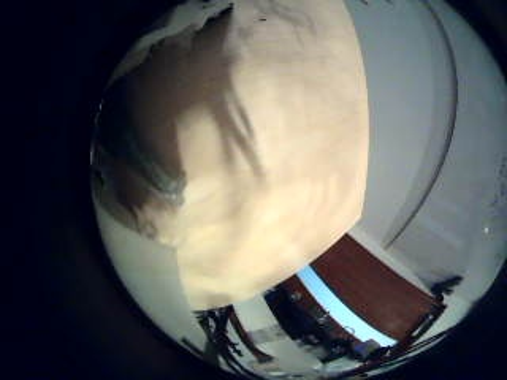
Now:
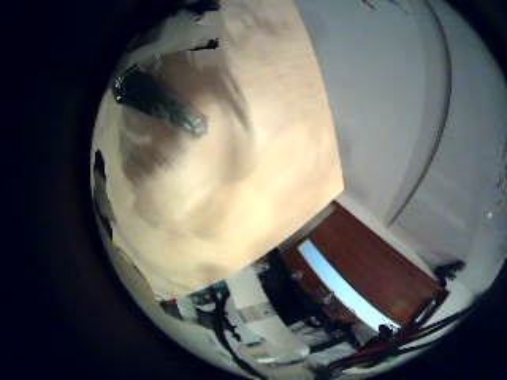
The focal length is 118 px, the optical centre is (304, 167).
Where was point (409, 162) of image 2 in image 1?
[410, 188]
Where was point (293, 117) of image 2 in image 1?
[344, 165]
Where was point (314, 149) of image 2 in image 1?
[350, 190]
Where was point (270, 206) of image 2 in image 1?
[305, 244]
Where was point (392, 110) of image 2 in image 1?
[397, 139]
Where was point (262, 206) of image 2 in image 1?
[299, 245]
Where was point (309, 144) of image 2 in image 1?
[348, 187]
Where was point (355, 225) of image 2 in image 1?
[354, 248]
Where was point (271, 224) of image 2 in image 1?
[301, 258]
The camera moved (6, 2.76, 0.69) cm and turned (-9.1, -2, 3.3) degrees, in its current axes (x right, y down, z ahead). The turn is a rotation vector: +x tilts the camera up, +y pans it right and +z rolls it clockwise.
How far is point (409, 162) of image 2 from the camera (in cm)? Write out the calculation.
In image 1: (410, 188)
Lens distortion: too large to triangulate
Depth ≈ 49.9 cm
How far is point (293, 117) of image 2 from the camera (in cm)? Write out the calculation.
In image 1: (344, 165)
Lens distortion: small
Corrected for the turn = (344, 165) rotated by (9.1, 2, -3.3) degrees = (349, 143)
Disparity in x = 349 - 293 = 56 px
Pixels from centre = 349 - 304 = 45 px
Depth = (focal length × move right - pixels from centre × move ahead) / disparity = (118 × 6 - 45 × 0.69) / 56 = (708 - 31.05) / 56 = 676.95 / 56 = 12.1 cm
